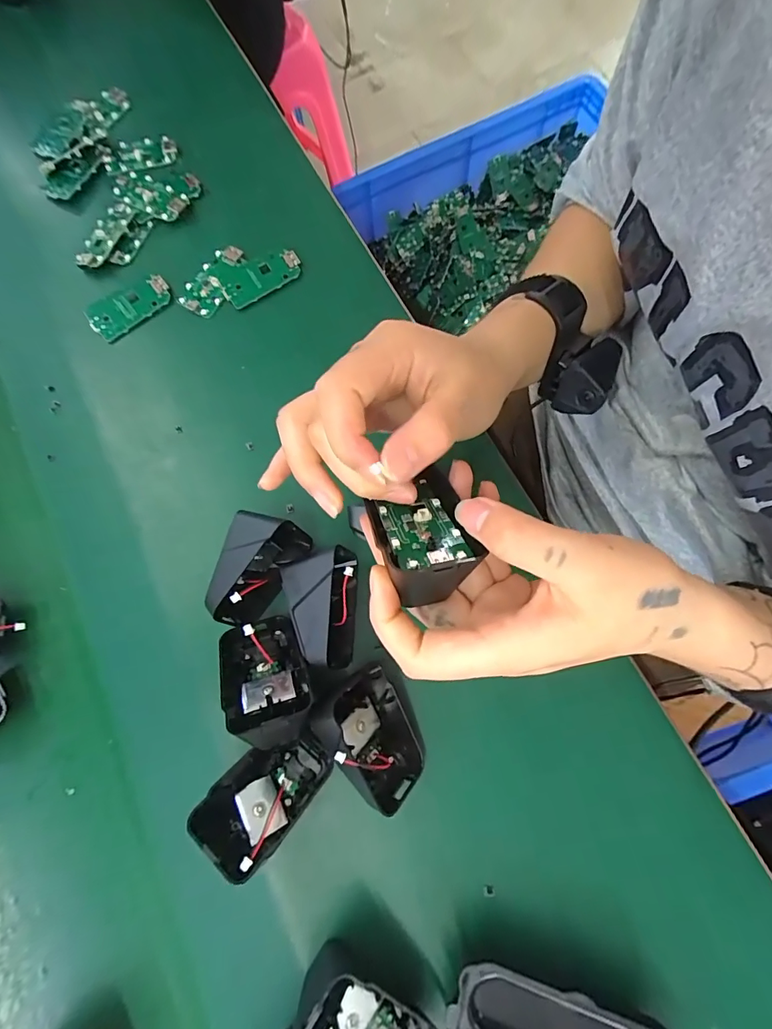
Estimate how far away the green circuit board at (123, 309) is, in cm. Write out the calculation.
Opposite edges: (91, 329), (170, 286)
Actual size ~ 6.9 cm
Size in the image = sqrt((170 - 91)**2 + (329 - 286)**2) = 90 px
Focal length ~ 450 px
Depth = focal length * actual size / size in the image = 450 * 6.9 / 90 = 34.5 cm
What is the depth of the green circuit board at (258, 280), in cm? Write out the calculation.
Opposite edges: (215, 275), (302, 264)
Actual size ~ 6.9 cm
Size in the image = sqrt((302 - 215)**2 + (275 - 264)**2) = 88 px
Depth = focal length * actual size / size in the image = 450 * 6.9 / 88 = 35.3 cm
